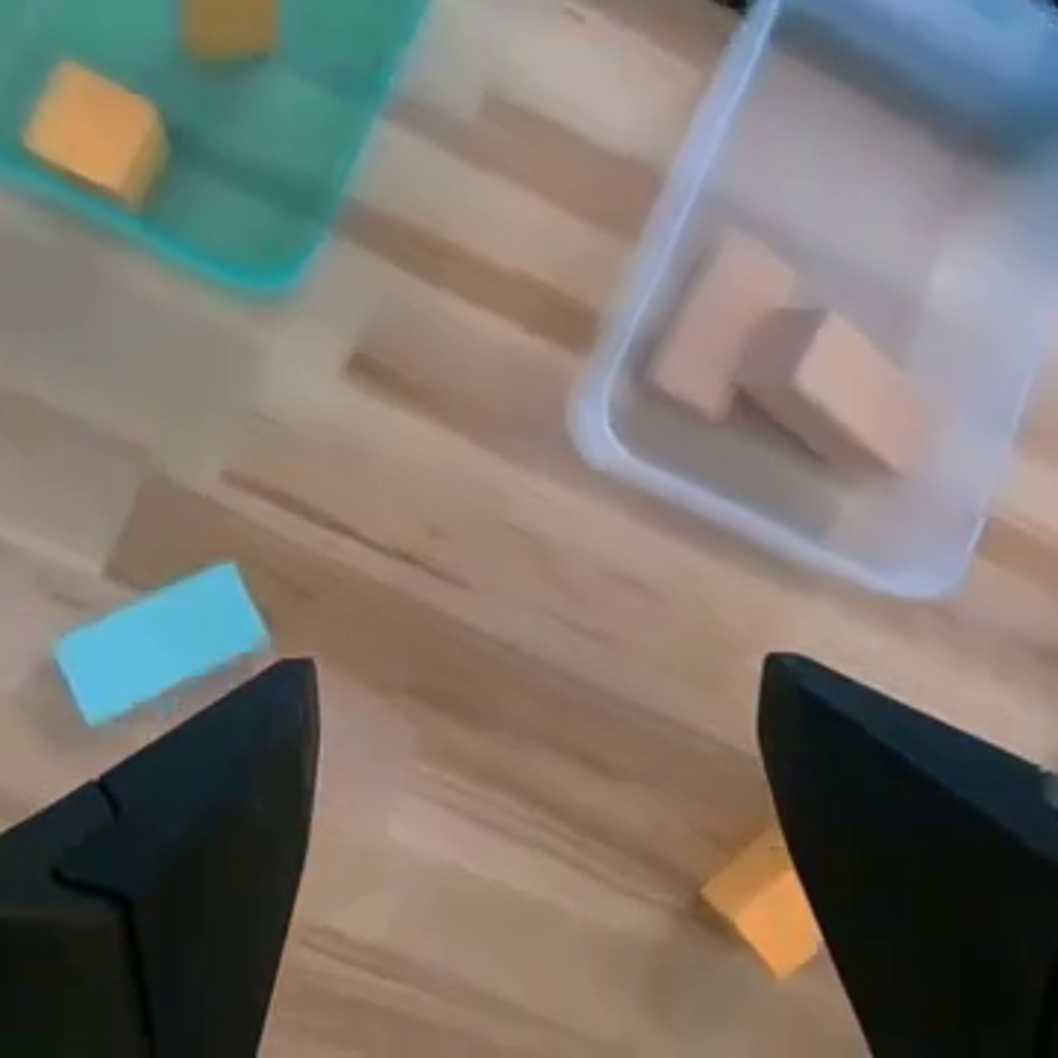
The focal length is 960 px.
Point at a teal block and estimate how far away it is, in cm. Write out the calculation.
Pixel: (163, 639)
Opposite edges: (67, 687), (251, 600)
Size in pixels = sqrt((251 - 67)^2 + (687 - 600)^2) = 204 px
True size: about 6.2 cm
Distance from the camera = focal length * true size / size in pixels = 960 * 6.2 / 204 = 29.2 cm
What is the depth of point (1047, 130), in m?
0.34
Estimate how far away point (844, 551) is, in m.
0.36
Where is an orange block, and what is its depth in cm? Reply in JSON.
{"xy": [765, 900], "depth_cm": 31.7}
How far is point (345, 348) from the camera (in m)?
0.33
